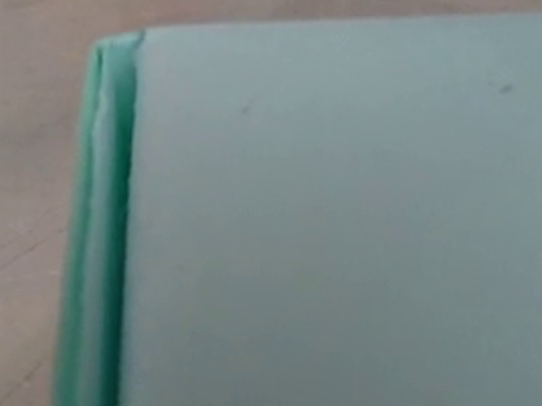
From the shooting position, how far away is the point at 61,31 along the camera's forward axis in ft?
0.955

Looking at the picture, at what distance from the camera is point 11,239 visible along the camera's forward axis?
7.61 inches

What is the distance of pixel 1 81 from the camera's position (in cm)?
26.0

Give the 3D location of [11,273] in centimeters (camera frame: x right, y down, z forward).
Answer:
(-6.2, 1.7, 18.3)

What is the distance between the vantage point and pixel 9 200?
20.7 cm

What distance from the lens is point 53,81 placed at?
26.0cm

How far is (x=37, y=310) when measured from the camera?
17.4 cm

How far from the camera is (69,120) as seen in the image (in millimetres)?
241

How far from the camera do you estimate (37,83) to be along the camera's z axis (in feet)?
0.850

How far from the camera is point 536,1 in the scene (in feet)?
1.040
